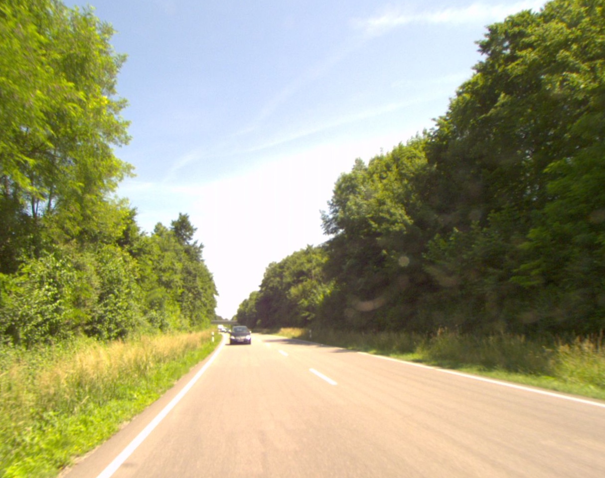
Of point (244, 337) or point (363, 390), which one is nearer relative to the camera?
point (363, 390)

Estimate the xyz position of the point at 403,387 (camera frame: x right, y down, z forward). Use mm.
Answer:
(2551, 3779, 11445)

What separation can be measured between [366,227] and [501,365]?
24667 millimetres

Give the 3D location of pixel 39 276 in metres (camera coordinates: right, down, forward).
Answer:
(-6.96, 0.93, 11.30)

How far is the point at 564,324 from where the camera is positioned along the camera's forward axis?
681 inches

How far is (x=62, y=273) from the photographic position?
44.4ft

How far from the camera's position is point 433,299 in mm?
28971

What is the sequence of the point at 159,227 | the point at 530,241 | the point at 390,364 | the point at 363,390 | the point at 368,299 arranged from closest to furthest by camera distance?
the point at 363,390 < the point at 390,364 < the point at 530,241 < the point at 368,299 < the point at 159,227

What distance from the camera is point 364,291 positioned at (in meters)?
39.9

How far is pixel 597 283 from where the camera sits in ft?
56.9

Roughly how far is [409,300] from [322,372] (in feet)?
61.5

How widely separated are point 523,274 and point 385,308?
53.8ft

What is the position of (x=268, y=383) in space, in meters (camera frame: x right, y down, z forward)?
(-0.99, 4.07, 12.31)

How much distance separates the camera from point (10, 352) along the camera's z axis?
9808 millimetres

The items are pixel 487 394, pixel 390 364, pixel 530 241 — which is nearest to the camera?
pixel 487 394

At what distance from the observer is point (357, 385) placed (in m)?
11.8

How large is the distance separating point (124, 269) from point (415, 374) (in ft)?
47.7

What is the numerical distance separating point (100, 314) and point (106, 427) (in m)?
11.1

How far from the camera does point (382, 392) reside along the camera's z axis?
1063cm

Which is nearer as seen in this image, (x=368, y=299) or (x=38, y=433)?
(x=38, y=433)

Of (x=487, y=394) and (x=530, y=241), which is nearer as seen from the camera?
(x=487, y=394)

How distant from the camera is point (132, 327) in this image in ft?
73.0

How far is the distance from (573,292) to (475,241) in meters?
8.91
